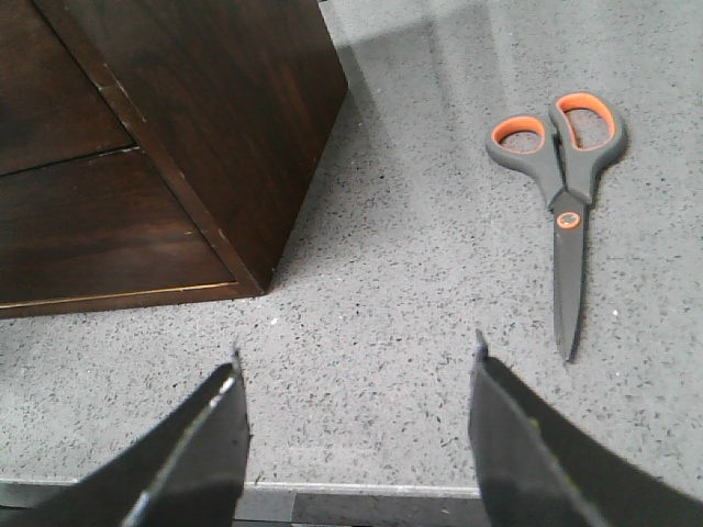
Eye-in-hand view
1. In the camera image, does the scissors fail to be on the gripper's left?
yes
2. If you push the scissors toward the centre of the photo, on which side of it are you, right or left?
right
